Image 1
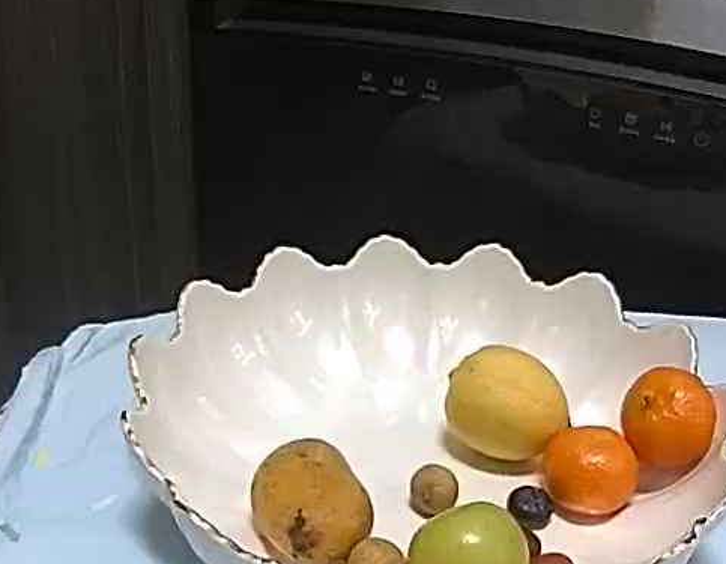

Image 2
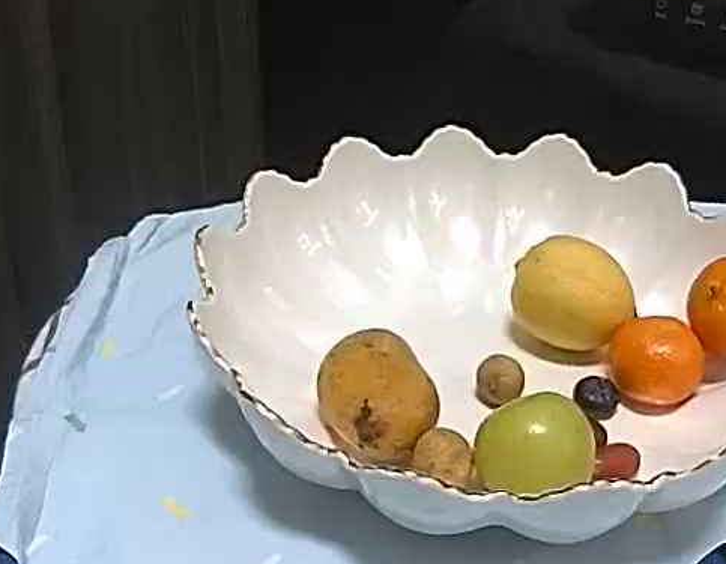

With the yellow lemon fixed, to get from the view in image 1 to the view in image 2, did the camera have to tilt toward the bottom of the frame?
yes
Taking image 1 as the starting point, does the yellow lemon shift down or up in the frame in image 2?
up
